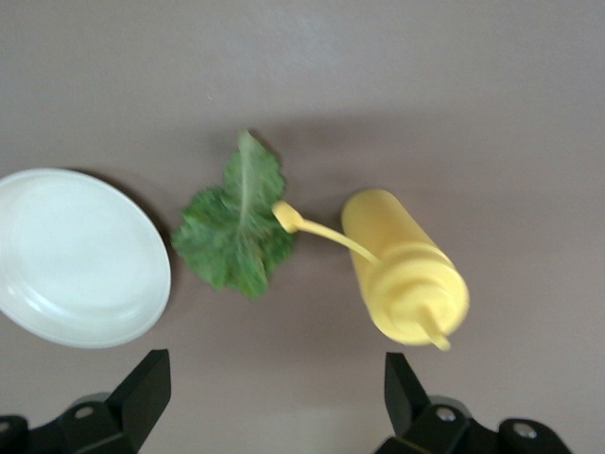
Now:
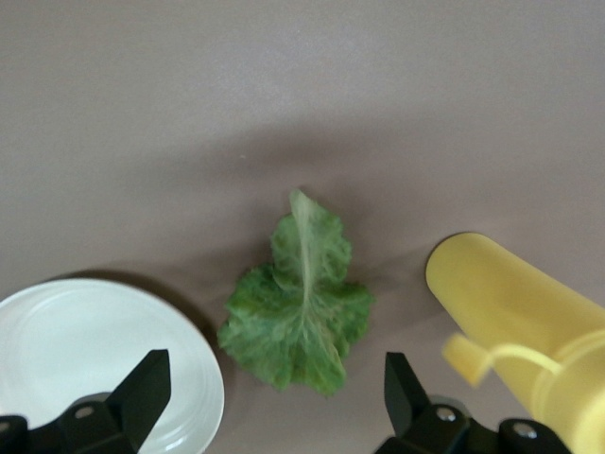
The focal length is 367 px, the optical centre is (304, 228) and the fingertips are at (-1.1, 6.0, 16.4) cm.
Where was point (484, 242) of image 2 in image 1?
[384, 195]
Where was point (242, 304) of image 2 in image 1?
[193, 213]
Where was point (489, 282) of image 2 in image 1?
[370, 217]
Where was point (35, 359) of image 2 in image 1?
[25, 232]
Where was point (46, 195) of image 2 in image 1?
[50, 101]
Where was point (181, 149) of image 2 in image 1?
[161, 83]
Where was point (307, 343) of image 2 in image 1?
[240, 254]
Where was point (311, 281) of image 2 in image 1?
[248, 204]
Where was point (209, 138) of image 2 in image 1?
[184, 78]
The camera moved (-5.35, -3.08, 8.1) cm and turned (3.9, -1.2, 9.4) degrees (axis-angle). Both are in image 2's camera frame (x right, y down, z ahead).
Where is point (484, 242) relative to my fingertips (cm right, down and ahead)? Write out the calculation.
Same point in image 1: (384, 195)
Lens distortion: small
Without the rotation = (384, 195) rotated by (-3.9, 1.2, -9.4) degrees = (387, 207)
Parallax in x = 387 - 484 = -97 px
Pixels from centre = 387 - 304 = 83 px
Depth = (focal length * move right - pixels from centre * move ahead) / parallax = (367 * (-5.35) - 83 * 8.1) / (-97) = (-1963.45 - 672.3) / (-97) = -2635.75 / (-97) = 27.2 cm
Right of the camera = (x - centre x) * depth / focal length = (484 - 304) * 27.2 / 367 = 13.3 cm
Down from the camera = (y - centre y) * depth / focal length = (242 - 228) * 27.2 / 367 = 1.0 cm
Offset = (right, down, depth) - fingertips = (13.3, 1.0, 27.2) - (-1.1, 6.0, 16.4) = (14.4, -5.0, 10.8) cm
Between the fingers? no
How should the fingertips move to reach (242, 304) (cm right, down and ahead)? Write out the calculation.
Same point in image 1: (193, 213)
Lens distortion: small
Without the rotation = (193, 213) rotated by (-3.9, 1.2, -9.4) degrees = (202, 256)
Parallax in y = 256 - 304 = -48 px
Pixels from centre = 256 - 228 = 28 px
Depth = (focal length * move down - pixels from centre * move ahead) / parallax = (367 * (-3.08) - 28 * 8.1) / (-48) = (-1130.36 - 226.8) / (-48) = -1357.16 / (-48) = 28.3 cm
Right of the camera = (x - centre x) * depth / focal length = (242 - 304) * 28.3 / 367 = -4.8 cm
Down from the camera = (y - centre y) * depth / focal length = (304 - 228) * 28.3 / 367 = 5.9 cm
Offset = (right, down, depth) - fingertips = (-4.8, 5.9, 28.3) - (-1.1, 6.0, 16.4) = (-3.7, -0.1, 11.9) cm
Between the fingers? no
